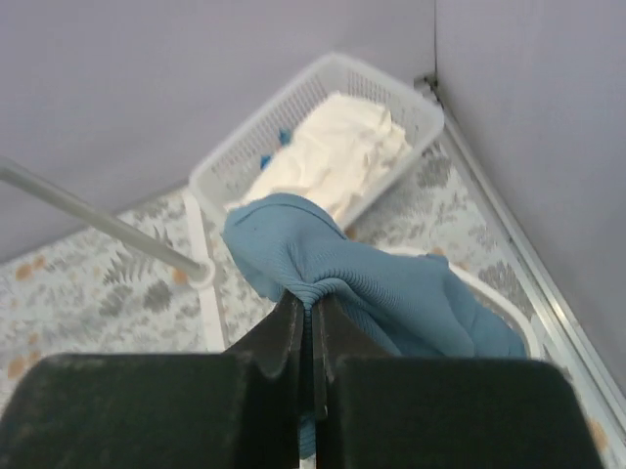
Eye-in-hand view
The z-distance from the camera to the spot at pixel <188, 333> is 24.9 inches.
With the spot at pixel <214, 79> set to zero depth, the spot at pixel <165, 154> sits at 3.9 inches.
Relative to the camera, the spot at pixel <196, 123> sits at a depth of 27.1 inches.
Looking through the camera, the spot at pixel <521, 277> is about 21.2 inches away.
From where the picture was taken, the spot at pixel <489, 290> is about 17.8 inches away.
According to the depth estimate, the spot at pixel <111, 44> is 21.2 inches from the camera.
